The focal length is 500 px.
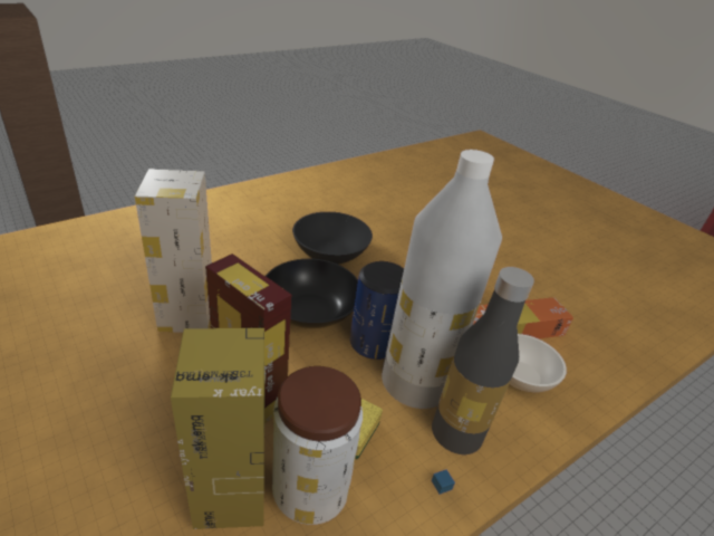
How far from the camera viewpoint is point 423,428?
0.597 metres

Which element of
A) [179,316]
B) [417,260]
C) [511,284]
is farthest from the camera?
[179,316]

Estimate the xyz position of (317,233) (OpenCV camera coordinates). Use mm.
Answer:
(-72, -61, 888)

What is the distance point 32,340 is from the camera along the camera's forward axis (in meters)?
0.627

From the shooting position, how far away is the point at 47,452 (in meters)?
0.507

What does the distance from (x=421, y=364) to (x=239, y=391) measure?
0.875 ft

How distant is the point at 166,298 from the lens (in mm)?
634

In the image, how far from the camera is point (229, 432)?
15.16 inches

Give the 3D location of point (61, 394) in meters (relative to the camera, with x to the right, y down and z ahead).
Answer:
(-0.352, 0.151, 0.567)

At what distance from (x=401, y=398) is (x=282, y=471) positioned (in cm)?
21.1

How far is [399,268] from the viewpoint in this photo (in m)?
0.642

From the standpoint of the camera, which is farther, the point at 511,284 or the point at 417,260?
the point at 417,260

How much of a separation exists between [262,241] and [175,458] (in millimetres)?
431

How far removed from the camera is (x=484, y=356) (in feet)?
1.615

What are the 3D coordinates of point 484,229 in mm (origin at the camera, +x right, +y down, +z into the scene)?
(120, -37, 485)

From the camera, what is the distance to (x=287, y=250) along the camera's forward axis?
0.858 m

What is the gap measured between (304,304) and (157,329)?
212 millimetres

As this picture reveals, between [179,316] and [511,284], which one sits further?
[179,316]

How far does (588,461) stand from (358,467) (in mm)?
1281

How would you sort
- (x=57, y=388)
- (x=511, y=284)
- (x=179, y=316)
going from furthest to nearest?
(x=179, y=316) → (x=57, y=388) → (x=511, y=284)

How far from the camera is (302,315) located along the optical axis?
0.724m

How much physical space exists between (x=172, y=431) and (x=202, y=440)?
18.9cm
